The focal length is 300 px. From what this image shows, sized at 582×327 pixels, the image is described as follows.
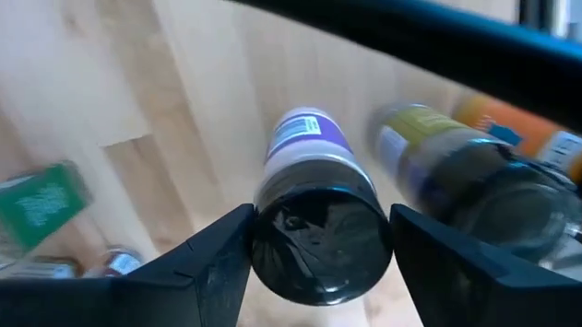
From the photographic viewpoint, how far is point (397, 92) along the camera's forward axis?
18.8 centimetres

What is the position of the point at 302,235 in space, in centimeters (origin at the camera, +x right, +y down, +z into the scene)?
(0.4, 2.2, 9.2)

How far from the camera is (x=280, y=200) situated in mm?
90

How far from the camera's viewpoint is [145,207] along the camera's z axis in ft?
0.858

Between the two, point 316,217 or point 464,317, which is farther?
point 316,217

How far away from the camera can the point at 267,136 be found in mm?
198

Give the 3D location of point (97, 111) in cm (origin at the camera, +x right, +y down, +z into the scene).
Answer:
(-14.9, -4.0, 23.1)

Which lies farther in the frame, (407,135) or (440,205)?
(407,135)

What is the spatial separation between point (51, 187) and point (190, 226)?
10.6cm

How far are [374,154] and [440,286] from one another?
0.136 meters

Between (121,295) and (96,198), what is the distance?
26.5 cm

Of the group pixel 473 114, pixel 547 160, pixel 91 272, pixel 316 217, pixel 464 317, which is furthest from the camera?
pixel 91 272

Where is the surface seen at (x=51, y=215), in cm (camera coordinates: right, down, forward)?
(-17.4, 3.7, 21.7)

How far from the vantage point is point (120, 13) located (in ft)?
0.678

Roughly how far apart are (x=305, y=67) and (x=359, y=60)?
3.3 centimetres

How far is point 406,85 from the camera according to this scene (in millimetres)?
186

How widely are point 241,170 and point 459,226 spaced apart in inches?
5.61

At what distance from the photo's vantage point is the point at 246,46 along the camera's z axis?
0.578ft

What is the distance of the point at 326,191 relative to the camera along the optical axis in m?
0.089

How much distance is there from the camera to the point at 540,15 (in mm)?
191

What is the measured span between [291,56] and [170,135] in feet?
0.395

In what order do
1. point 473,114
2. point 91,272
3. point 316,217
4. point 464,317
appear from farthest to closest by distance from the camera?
point 91,272
point 473,114
point 316,217
point 464,317

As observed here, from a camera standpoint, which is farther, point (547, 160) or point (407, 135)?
point (407, 135)
